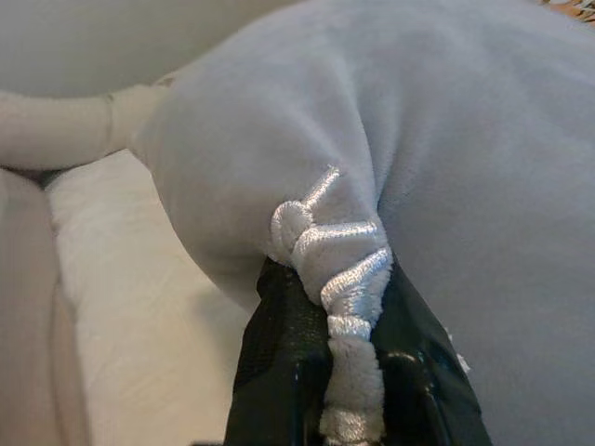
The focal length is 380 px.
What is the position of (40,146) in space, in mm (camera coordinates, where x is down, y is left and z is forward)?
(-174, 586, 851)

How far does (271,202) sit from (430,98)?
0.227ft

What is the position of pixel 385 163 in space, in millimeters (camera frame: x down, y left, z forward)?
(-17, -23, 104)

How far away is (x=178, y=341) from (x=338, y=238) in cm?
38.6

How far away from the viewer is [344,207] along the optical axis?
0.072m

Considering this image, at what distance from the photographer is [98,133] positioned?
0.899m

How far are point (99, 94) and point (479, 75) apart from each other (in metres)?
1.066

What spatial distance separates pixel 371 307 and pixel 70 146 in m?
1.000

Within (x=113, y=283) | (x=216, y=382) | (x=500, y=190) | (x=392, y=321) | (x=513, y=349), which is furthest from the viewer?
(x=113, y=283)

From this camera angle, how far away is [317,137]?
90mm

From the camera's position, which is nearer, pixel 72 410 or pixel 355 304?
pixel 355 304

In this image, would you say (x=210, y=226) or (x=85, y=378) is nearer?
(x=210, y=226)

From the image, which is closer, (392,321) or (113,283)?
(392,321)

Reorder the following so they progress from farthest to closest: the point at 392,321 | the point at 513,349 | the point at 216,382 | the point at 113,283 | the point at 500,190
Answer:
1. the point at 113,283
2. the point at 216,382
3. the point at 500,190
4. the point at 513,349
5. the point at 392,321

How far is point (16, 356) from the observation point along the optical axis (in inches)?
15.29

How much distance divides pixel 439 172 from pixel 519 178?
2.3 centimetres

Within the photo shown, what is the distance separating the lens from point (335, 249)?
0.217 ft

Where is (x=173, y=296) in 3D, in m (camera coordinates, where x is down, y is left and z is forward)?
(0.090, 0.155, 0.463)

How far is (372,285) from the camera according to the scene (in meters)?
0.064

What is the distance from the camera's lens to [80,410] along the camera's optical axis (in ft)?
1.191

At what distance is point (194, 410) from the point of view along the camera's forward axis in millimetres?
337

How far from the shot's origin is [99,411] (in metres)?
0.358

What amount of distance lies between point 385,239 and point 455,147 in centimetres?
5.5
